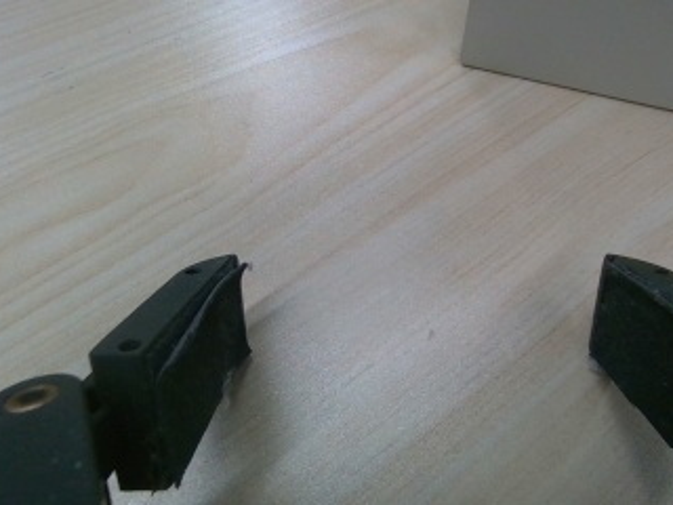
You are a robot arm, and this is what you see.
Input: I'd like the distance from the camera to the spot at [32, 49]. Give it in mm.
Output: About 163 millimeters
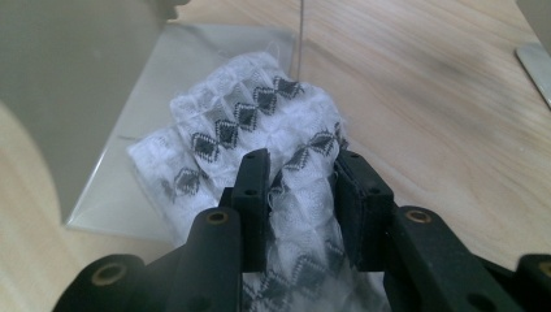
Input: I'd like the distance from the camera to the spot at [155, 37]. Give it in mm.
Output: About 174 millimeters
